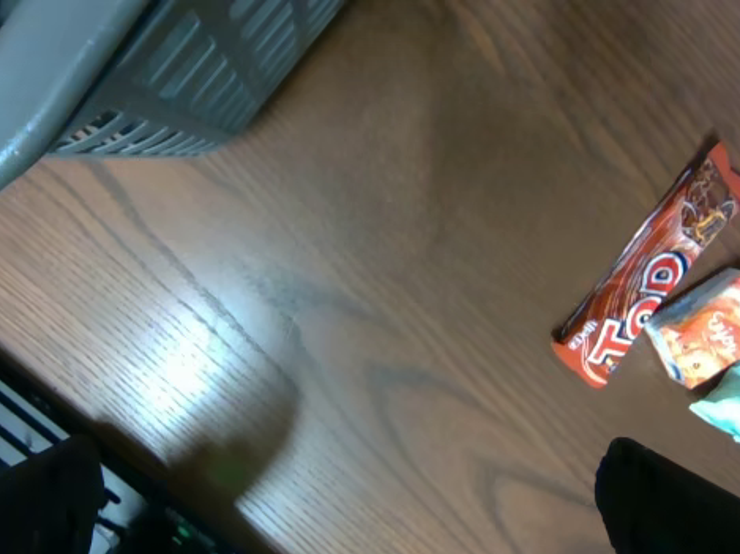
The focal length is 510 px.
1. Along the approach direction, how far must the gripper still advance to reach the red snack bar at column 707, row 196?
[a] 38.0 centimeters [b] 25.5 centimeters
[b]
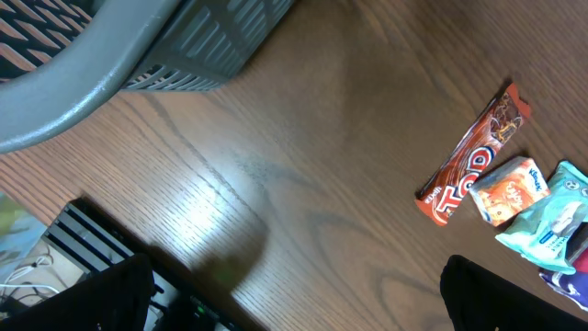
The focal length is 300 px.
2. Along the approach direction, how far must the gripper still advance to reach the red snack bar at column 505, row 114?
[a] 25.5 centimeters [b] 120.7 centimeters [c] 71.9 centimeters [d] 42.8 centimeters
[a]
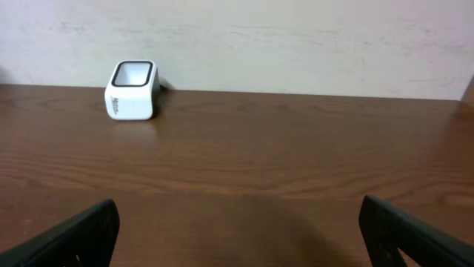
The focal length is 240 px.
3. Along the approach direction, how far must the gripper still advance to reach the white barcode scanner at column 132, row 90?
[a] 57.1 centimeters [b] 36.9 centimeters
[b]
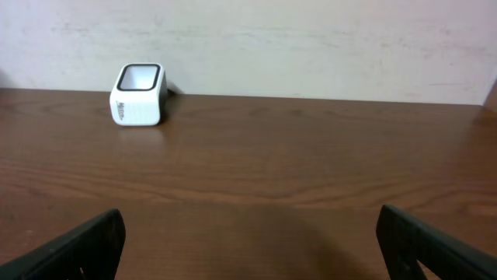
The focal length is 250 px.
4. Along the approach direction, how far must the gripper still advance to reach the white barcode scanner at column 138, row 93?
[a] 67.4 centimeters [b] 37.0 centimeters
[b]
